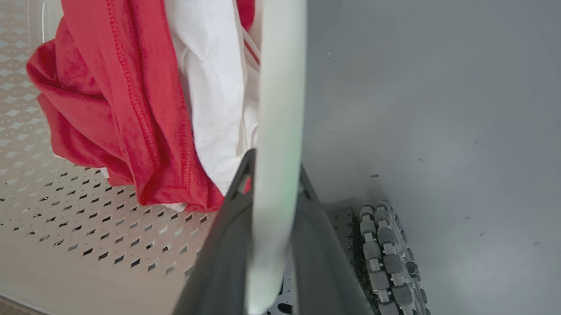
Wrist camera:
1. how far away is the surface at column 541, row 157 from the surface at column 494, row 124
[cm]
About 5.9cm, straight-line.
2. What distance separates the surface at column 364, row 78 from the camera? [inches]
12.5in from the camera.
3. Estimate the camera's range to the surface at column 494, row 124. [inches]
Looks like 11.9in.
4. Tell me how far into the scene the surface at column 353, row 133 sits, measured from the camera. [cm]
Estimated at 34.2cm.
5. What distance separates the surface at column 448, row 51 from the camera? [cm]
29.1cm, roughly.
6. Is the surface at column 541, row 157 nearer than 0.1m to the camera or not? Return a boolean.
False
